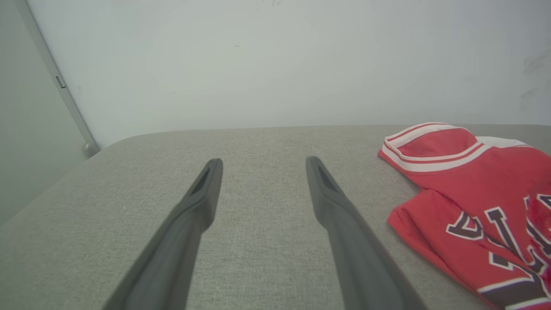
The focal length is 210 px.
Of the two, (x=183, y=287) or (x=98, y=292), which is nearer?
(x=183, y=287)

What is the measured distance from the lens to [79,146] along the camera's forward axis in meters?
0.68

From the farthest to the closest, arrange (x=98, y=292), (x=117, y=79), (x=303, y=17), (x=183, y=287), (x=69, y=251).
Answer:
(x=117, y=79) → (x=303, y=17) → (x=69, y=251) → (x=98, y=292) → (x=183, y=287)

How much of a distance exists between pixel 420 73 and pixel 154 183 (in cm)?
70.4

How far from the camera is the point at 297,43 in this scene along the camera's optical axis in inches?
21.93

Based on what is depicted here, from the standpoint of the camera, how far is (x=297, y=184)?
28.7 centimetres

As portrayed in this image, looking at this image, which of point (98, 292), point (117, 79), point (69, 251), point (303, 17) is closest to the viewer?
point (98, 292)

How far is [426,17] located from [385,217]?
1.845 ft

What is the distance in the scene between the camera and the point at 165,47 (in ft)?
1.89

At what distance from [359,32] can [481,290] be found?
1.868 ft

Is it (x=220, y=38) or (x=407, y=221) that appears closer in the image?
(x=407, y=221)

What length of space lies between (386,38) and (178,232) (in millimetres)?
658

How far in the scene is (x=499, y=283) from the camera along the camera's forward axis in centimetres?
14.6

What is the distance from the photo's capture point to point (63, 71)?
2.021 feet

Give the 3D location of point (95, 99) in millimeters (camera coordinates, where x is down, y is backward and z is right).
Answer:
(-159, -661, -577)

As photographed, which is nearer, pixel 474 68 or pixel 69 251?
pixel 69 251

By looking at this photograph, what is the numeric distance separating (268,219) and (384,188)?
6.18 inches

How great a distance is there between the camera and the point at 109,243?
0.22m

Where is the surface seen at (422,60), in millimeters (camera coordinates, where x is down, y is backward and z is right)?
(-242, -563, 409)

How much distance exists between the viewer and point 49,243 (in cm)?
22.9

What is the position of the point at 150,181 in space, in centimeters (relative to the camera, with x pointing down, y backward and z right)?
(5.0, -31.4, -18.6)

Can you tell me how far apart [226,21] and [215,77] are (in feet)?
0.49

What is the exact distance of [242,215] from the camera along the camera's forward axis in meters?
0.25
